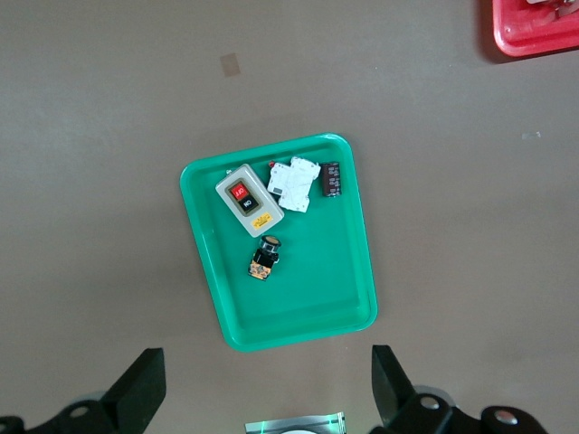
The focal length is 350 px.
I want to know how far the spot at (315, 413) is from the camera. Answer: 0.674 metres
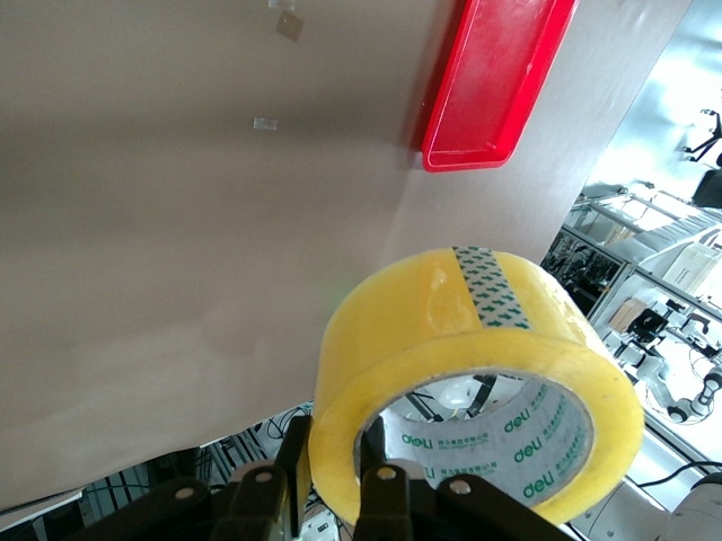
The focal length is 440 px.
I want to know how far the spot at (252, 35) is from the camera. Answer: 0.473 metres
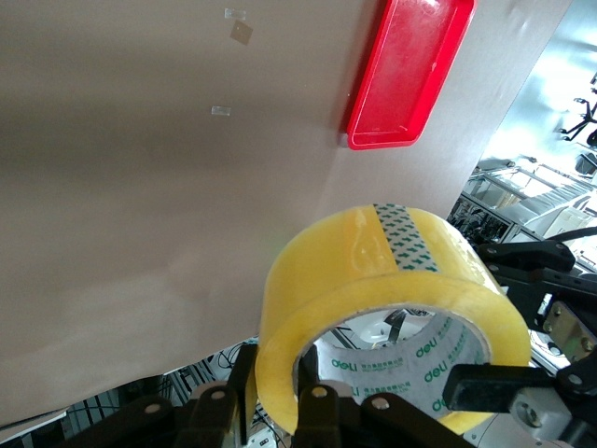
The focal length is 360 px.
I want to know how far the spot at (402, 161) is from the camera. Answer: 0.998 metres
